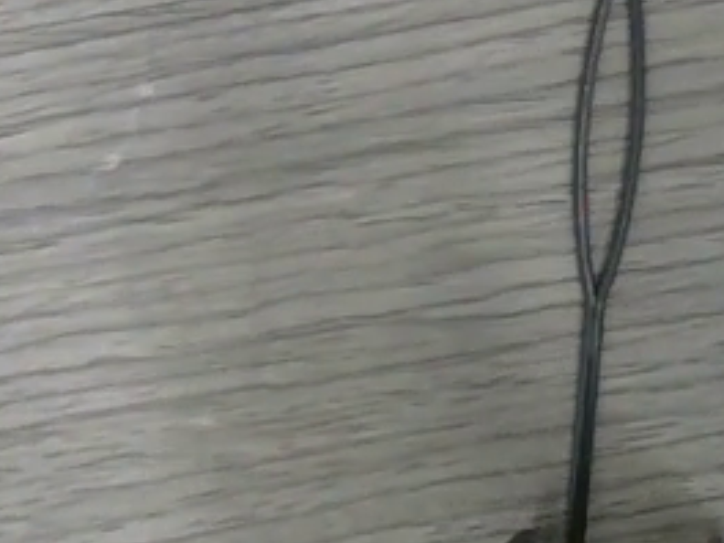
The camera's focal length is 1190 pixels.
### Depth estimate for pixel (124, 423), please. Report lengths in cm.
15.6 cm.

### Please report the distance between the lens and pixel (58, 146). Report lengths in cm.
Around 15.3 cm.

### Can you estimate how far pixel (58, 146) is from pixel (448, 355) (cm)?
Roughly 5.1 cm in a straight line.

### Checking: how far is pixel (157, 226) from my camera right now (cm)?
I'd estimate 15.2 cm.

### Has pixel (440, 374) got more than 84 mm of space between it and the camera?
yep

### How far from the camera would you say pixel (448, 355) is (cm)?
Maybe 14.6 cm.

